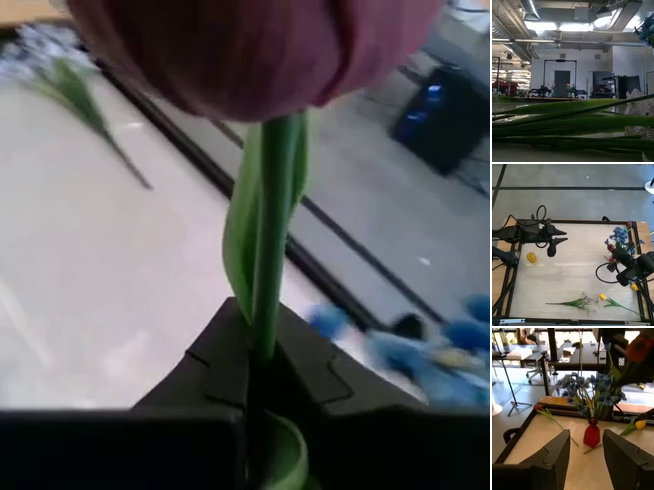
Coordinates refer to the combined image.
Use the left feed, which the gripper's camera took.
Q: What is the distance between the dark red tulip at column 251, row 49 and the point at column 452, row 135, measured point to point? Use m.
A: roughly 2.890 m
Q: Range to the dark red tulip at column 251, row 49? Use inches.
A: Estimated at 2.2 in.
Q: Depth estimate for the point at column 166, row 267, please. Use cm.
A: The camera is 51.2 cm from the point at column 166, row 267.
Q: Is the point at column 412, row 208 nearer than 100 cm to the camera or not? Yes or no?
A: No
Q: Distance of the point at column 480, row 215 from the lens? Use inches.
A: Roughly 101.8 in from the viewpoint.
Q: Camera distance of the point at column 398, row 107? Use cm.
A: Roughly 314.9 cm.
